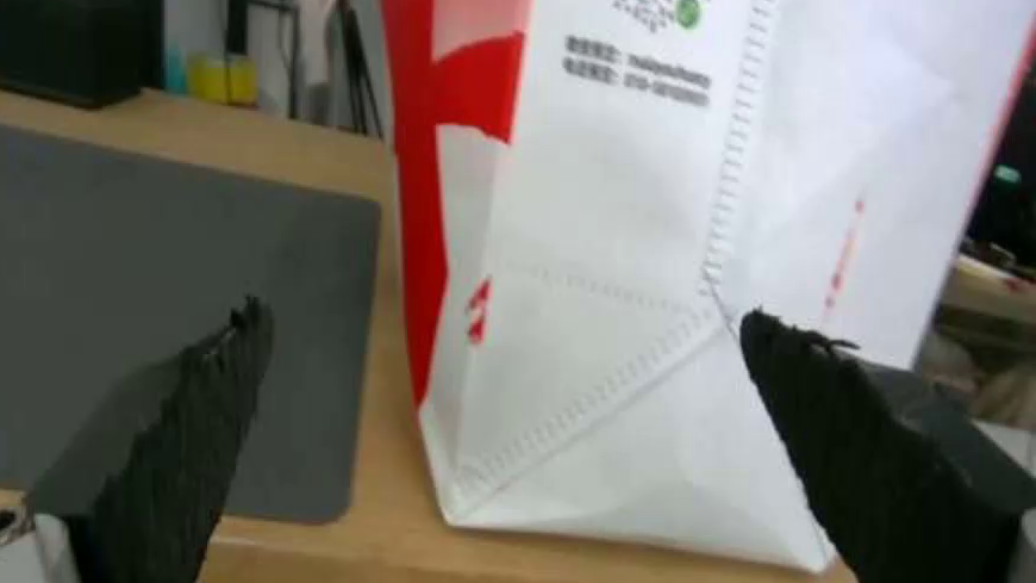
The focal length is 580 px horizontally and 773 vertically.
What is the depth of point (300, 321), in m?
0.385
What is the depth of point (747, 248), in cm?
22.9
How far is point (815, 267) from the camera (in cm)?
23.1
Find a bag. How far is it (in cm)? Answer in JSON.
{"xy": [685, 112], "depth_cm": 21.8}
